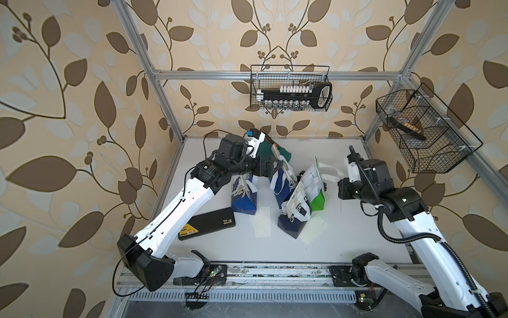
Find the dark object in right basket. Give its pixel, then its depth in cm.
(406, 129), 75.6 cm
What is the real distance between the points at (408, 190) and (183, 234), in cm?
82.2
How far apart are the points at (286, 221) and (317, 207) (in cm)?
24.1
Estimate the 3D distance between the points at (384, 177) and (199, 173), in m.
0.47
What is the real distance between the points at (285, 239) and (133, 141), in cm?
78.2
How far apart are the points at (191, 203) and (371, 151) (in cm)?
115.0
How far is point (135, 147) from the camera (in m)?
0.85
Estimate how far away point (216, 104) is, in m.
1.08
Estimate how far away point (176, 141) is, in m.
1.25
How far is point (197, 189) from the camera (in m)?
0.46
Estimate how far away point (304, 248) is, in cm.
82.6
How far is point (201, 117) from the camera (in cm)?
114.3
